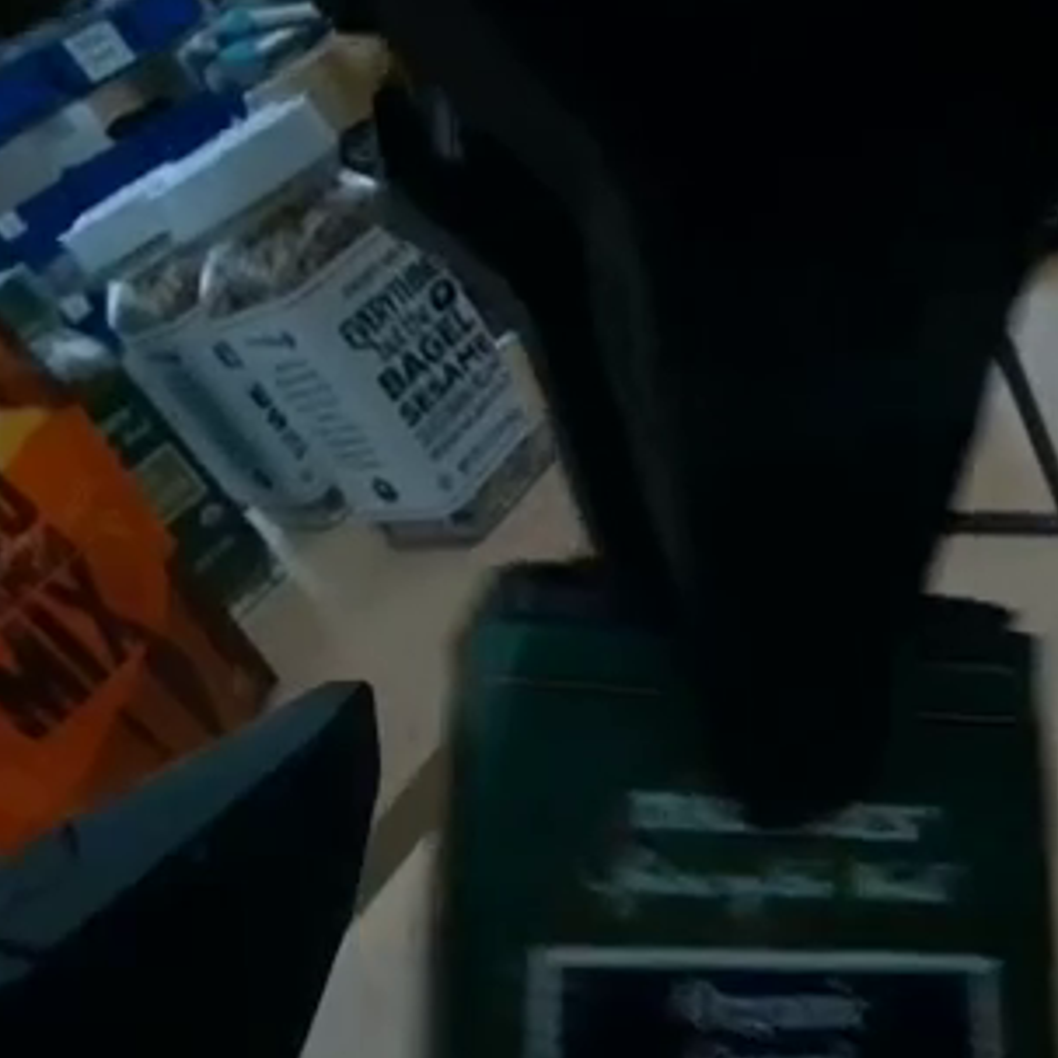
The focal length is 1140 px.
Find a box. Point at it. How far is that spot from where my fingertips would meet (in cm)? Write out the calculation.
Where the fingertips would meet: at (751, 742), depth ~ 11.0 cm
Box: at (741, 951), depth ~ 10.1 cm
Ahead = object depth - fingertip depth = 10.1 - 11.0 = -0.9 cm
Right of the fingertips ~ -0.2 cm
Down from the fingertips ~ 1.7 cm
Total distance = sqrt(ahead**2 + right**2 + down**2) = sqrt((-0.9)**2 + (-0.2)**2 + 1.7**2) = 1.9 cm
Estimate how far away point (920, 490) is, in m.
0.100
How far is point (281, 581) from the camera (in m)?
0.335
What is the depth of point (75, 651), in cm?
23.5
